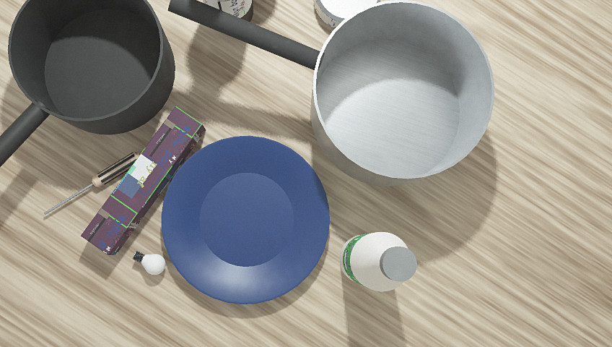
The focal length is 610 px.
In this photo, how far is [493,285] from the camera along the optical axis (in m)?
0.76

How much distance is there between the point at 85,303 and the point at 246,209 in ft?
0.73

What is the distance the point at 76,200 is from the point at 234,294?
22.8cm

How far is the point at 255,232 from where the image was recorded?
2.465 feet

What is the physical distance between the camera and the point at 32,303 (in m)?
0.73

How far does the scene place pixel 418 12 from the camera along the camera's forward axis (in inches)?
27.54

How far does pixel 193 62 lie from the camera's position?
0.78 metres

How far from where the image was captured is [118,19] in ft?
2.55

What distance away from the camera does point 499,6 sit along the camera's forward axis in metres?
0.80

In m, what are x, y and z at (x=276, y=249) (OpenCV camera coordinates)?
(-0.037, 0.093, 0.750)

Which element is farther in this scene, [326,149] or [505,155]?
[505,155]

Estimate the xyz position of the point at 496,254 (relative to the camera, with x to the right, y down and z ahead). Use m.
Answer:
(0.239, 0.101, 0.765)

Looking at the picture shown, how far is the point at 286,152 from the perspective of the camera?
750mm

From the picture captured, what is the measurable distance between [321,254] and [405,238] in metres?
0.11

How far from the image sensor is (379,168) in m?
0.77

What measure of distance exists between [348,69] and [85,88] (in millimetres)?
332

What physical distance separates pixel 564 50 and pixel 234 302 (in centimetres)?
53.3

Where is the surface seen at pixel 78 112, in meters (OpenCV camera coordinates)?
(-0.283, -0.076, 0.760)

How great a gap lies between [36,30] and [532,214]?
0.65 meters

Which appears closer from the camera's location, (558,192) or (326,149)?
(326,149)

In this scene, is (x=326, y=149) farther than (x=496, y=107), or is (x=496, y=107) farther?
(x=496, y=107)
